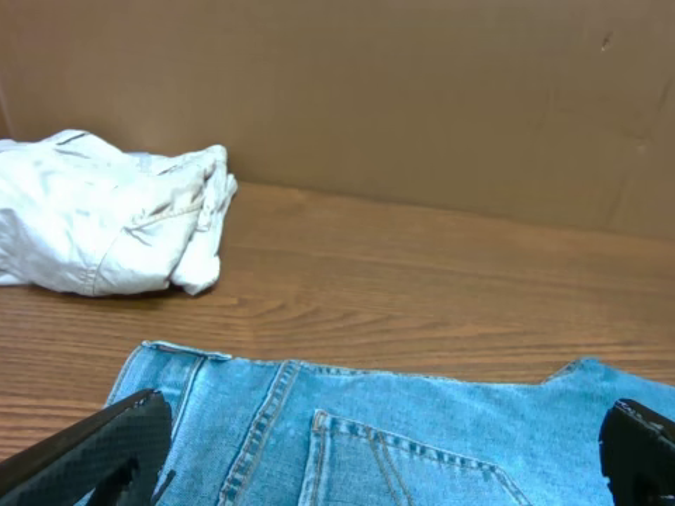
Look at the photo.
What up/down adjustment of the end effector, in its own frame, centers it on the jeans seen at (298, 433)?
14.1 cm down

Move the jaws to point at the pocket seen at (374, 468): how far each way?
0.9 cm left, 14.9 cm down

Along the gripper's pointing direction, how far is the fingertip plane from the jeans seen at (298, 433)?
approximately 12.4 cm

I'm aiming for the cream-white garment seen at (76, 217): left or right from here?
left

Left/right offset of the jeans seen at (298, 433) with respect to the end effector?
5.4 cm left

Compute the distance along the gripper's forward axis from the finger tips to the pocket seen at (374, 468).
approximately 10.7 cm

